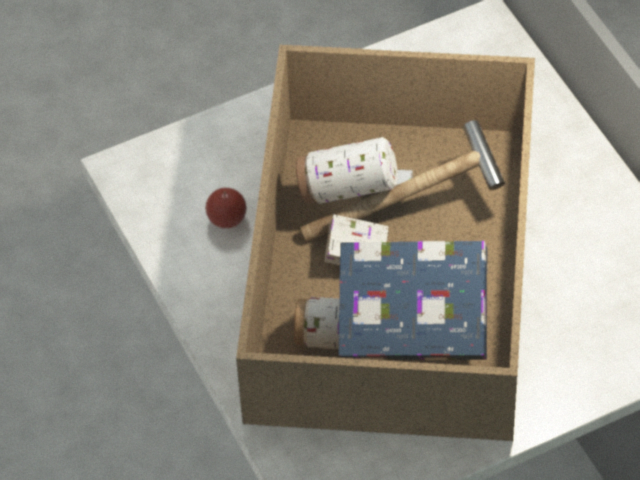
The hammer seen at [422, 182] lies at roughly 3.83 m from the camera.
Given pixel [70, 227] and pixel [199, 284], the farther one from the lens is pixel [70, 227].
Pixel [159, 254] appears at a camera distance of 3.86 m.
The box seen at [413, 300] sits 3.62 m from the camera.
